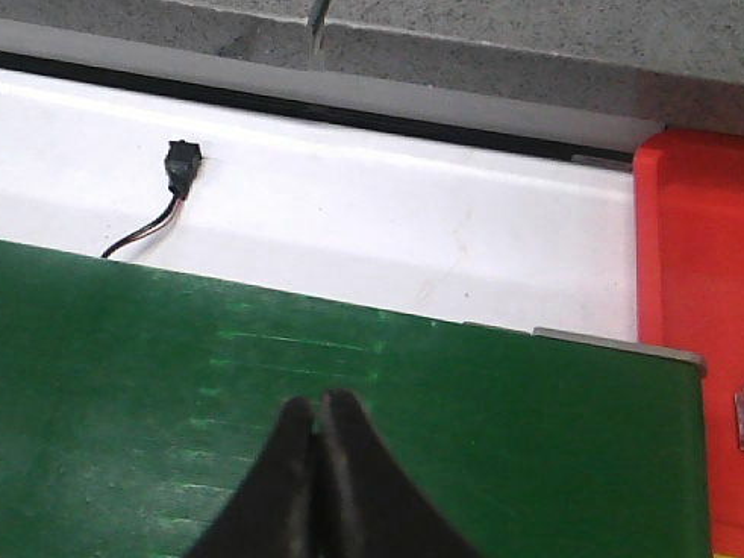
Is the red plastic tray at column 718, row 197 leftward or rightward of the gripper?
right

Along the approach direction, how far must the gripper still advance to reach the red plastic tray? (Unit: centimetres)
36.4 centimetres

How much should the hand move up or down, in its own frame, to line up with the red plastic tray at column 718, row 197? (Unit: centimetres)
down: 6.6 centimetres

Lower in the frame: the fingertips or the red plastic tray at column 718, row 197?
the fingertips

